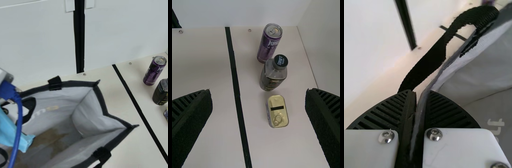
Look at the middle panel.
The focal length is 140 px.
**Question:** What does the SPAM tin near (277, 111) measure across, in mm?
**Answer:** 62 mm

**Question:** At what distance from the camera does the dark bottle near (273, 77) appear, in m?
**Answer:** 0.384 m

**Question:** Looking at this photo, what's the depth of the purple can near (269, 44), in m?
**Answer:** 0.419 m

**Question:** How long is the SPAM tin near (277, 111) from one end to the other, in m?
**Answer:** 0.099 m

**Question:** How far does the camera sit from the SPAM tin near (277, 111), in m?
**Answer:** 0.429 m

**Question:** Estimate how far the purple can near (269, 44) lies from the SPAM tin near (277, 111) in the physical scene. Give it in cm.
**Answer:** 20.7 cm

